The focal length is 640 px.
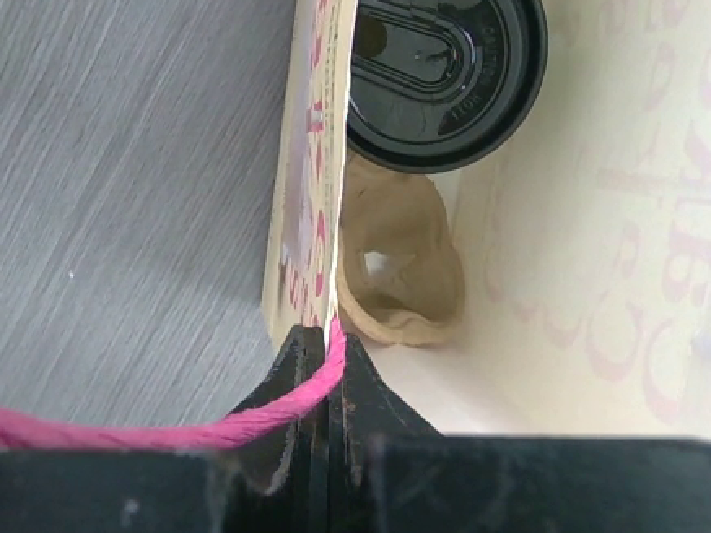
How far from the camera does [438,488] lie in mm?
33

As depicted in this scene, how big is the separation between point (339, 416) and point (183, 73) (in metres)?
0.295

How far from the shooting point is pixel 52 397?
1.221 ft

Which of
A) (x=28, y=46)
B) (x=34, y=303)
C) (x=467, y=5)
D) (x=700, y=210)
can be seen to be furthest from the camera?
(x=34, y=303)

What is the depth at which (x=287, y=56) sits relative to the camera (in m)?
0.349

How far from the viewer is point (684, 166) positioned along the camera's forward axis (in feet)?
0.704

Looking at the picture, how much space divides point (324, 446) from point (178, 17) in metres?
0.309

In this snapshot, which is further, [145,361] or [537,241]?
[145,361]

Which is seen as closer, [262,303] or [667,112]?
[667,112]

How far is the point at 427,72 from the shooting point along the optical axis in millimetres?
240

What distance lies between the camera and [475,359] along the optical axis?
0.347 meters

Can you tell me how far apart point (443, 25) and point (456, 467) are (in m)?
0.226

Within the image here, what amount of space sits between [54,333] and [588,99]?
1.009ft

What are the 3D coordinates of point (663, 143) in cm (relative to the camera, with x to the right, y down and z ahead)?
(10.8, -4.3, 22.6)

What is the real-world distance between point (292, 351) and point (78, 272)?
0.902 feet

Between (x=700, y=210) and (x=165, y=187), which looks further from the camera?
(x=165, y=187)

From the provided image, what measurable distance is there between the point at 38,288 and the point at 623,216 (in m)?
0.305

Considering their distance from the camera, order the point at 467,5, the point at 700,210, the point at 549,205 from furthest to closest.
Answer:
1. the point at 549,205
2. the point at 467,5
3. the point at 700,210

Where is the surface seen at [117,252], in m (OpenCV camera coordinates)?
(-0.135, -0.008, 0.359)

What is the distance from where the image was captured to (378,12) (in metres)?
0.233

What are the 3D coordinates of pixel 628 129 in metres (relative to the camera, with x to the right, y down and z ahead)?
(0.104, -0.052, 0.244)

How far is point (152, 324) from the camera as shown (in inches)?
14.66

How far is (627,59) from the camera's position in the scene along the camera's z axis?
0.249 meters
